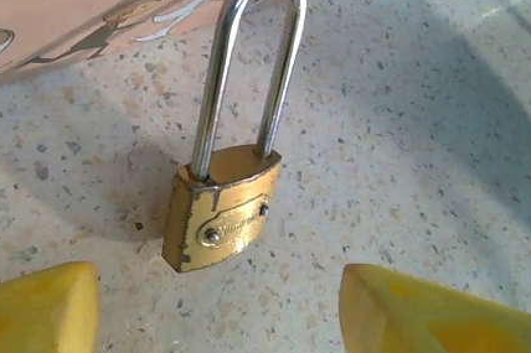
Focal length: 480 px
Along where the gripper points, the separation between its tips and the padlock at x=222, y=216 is 2.1 centimeters.
